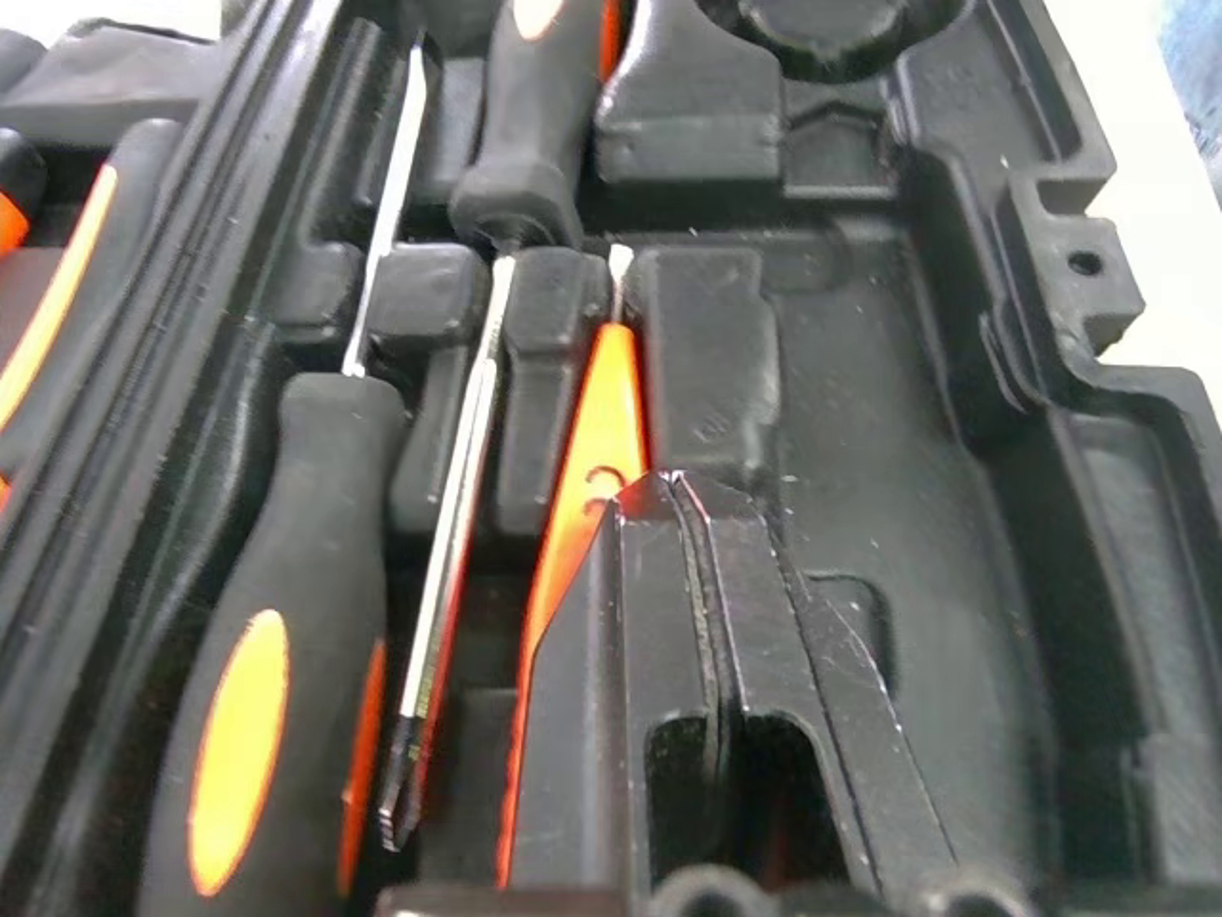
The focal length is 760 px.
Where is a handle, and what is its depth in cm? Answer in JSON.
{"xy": [256, 831], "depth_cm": 8.5}
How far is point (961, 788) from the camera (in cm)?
9.6
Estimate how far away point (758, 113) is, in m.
0.14
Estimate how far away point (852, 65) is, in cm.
15.3
